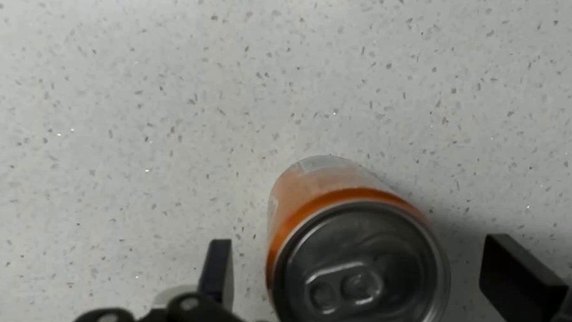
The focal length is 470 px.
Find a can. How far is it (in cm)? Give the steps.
Position in the image: (357, 265)
Edges: (267, 258), (445, 258)
Apparent span = 445 - 267 = 178 px
Actual span ~ 5.4 cm
Depth = focal length * actual span / apparent span = 470 * 5.4 / 178 = 14.3 cm
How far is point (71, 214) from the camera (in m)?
0.241
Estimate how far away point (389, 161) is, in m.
0.237
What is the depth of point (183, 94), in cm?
22.9
